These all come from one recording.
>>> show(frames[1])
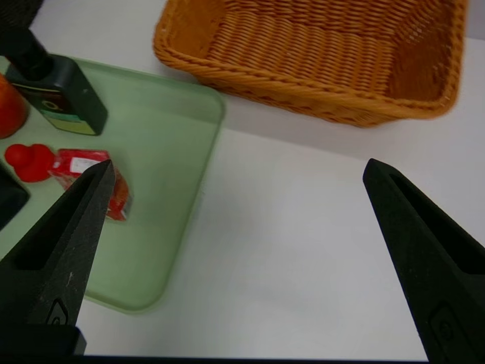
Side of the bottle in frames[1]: left.
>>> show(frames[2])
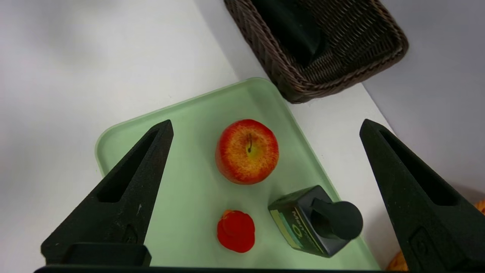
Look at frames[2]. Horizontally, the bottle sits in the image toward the right.
